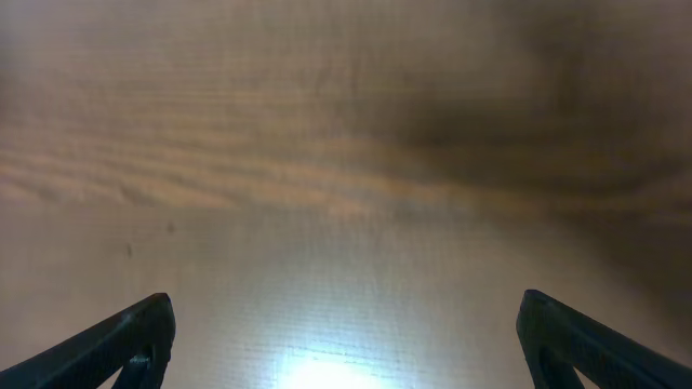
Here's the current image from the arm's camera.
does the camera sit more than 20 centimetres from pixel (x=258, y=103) Yes.
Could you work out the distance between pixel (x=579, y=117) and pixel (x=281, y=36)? 20.9 centimetres.
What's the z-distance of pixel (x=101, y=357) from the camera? 6.9 centimetres.
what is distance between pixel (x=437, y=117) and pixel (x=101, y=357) 21.1 centimetres.
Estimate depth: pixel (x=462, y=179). 22.0 centimetres.
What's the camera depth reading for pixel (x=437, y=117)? 22.9 centimetres.
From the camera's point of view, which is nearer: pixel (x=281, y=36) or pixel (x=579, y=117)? Pixel (x=579, y=117).
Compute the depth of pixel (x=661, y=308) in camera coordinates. 18.8 centimetres.
